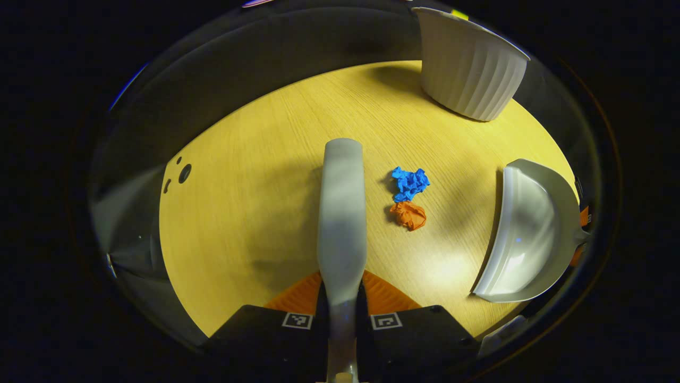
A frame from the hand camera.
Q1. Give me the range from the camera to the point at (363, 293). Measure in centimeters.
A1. 9.3 centimeters

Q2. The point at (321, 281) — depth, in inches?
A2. 4.3 inches

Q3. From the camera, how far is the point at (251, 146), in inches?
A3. 10.0 inches

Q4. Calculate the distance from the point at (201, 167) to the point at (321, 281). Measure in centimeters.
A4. 33.3 centimeters

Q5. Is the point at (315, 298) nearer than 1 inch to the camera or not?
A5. No

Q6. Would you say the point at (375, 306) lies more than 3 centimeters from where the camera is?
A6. Yes

